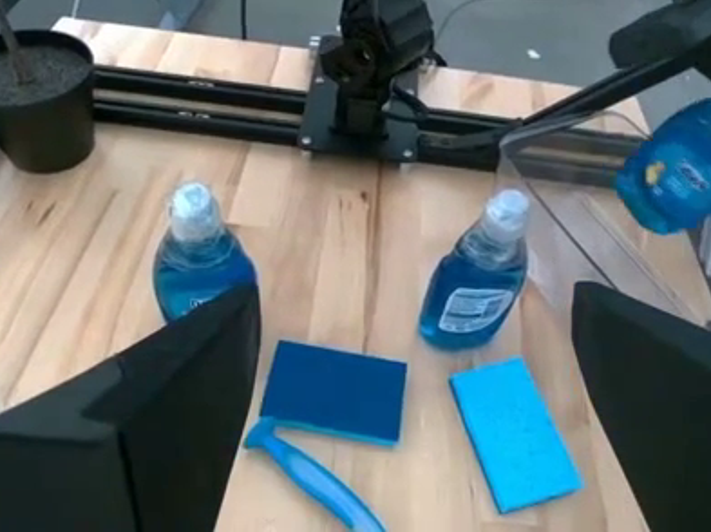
Query: Would a small pan to the left move the light blue sponge @ 527,462 closer to the edge of the picture? Return JSON.
Result: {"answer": "yes"}
Query: Reading the picture downward from its upper edge, which comes last, the dark blue rectangular sponge @ 333,395 or the soap bottle @ 699,163? Return JSON.
Result: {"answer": "the dark blue rectangular sponge"}
Query: Does nudging the soap bottle @ 699,163 on its left side, as the camera sees it, move it farther or closer, relative to the dark blue rectangular sponge @ 333,395? Return JSON.
Result: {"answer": "farther"}
Query: If the arm was aimed at the soap bottle @ 699,163 but stopped at the light blue sponge @ 527,462, on which side of its target did it miss, right or left? Return JSON.
Result: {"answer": "left"}
